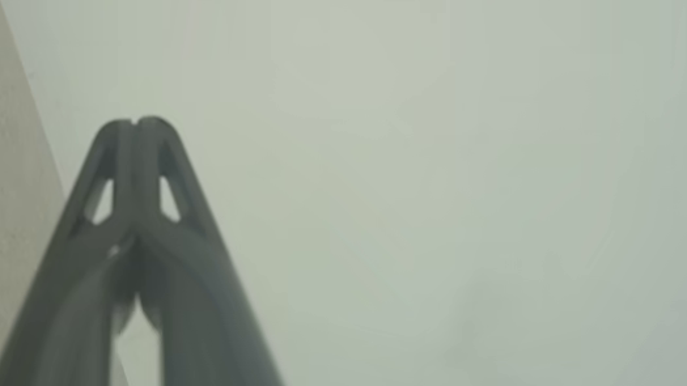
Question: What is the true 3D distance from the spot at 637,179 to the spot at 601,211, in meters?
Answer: 0.056 m.

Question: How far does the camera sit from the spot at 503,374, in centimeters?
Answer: 108.6 cm.

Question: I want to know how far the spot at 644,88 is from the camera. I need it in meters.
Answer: 0.801 m.

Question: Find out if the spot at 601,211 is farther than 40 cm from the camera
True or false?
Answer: True.

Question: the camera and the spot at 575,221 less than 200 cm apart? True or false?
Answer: True.

